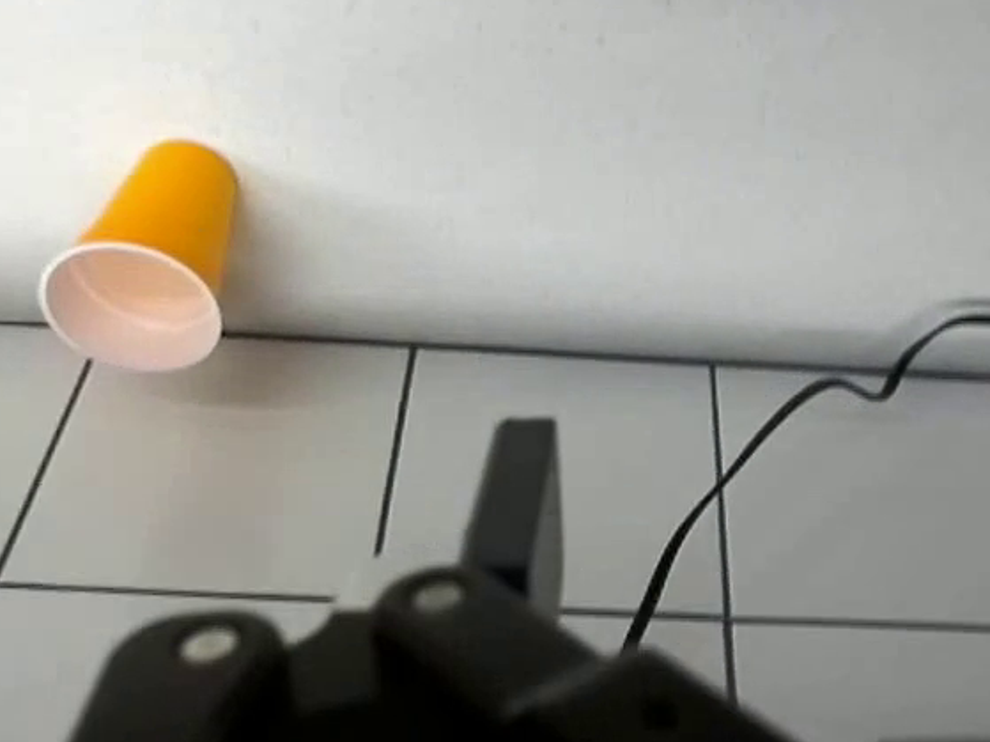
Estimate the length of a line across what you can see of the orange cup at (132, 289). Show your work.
Real span ≈ 12.2 cm
Edge pixels: (124, 367), (147, 152)
Apparent span = √((147 − 124)² + (367 − 152)²) = 216 px
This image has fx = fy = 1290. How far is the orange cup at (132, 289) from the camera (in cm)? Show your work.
Depth = focal length × real span ÷ apparent span = 1290 × 12.2 ÷ 216 = 72.9 cm
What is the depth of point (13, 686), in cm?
65.9
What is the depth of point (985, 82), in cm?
73.3
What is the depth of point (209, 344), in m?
0.696
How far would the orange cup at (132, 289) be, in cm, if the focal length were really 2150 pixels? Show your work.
Depth = focal length × real span ÷ apparent span = 2150 × 12.2 ÷ 216 = 121.4 cm
